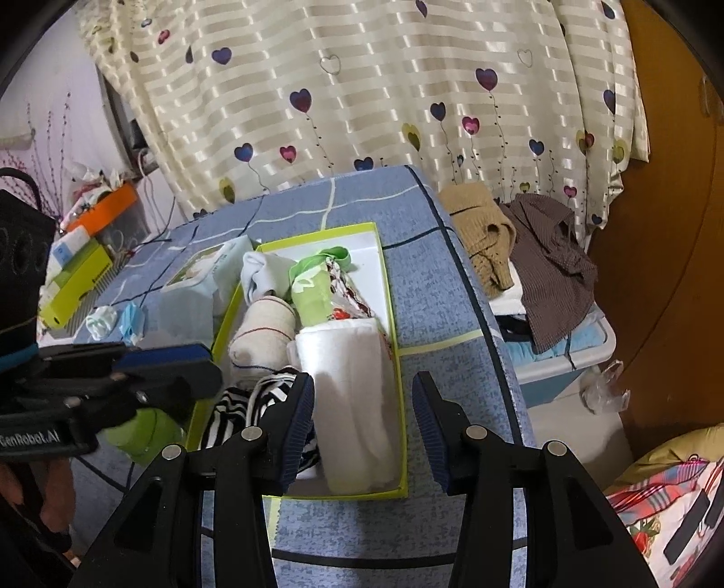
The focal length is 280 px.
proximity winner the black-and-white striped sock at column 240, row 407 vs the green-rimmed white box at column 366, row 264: The black-and-white striped sock
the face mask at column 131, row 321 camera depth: 0.30 m
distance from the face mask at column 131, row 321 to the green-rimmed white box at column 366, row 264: 0.34 m
